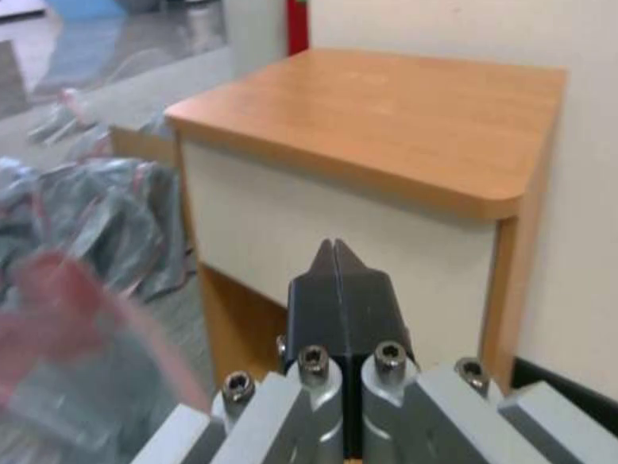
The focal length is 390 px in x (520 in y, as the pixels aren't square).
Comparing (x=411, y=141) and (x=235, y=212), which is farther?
(x=235, y=212)

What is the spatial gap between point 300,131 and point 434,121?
138 mm

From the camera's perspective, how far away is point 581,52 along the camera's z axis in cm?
51.8

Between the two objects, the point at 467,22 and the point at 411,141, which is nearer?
the point at 411,141

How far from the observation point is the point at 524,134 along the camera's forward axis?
354 millimetres

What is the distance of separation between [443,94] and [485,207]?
20.6 centimetres

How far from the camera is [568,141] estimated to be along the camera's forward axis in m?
0.564

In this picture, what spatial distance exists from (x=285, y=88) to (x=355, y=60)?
5.55 inches

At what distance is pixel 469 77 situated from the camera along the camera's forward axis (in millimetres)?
502

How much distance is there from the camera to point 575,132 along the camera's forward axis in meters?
0.555

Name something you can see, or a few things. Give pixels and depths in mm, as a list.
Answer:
- table (400,113): 419 mm

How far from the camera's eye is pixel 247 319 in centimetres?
65.6

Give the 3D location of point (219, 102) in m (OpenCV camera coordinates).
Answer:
(-0.113, -0.122, 0.484)

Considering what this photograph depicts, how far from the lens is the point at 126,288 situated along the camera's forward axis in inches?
34.96

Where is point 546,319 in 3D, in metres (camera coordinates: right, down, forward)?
(0.418, 0.115, 0.681)

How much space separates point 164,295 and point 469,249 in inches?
32.09

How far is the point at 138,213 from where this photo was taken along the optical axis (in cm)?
89.5
